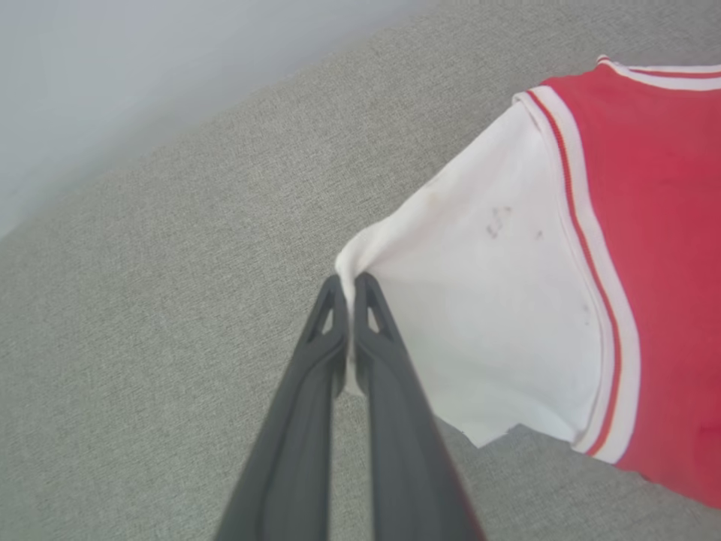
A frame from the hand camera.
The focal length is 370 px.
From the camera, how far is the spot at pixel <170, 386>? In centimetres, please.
About 23.1 cm
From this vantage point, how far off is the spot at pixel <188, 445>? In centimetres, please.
About 21.8 cm
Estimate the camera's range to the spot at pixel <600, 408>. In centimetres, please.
About 16.3 cm
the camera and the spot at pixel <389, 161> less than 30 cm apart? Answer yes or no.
Yes
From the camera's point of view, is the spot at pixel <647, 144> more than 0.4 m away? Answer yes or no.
No
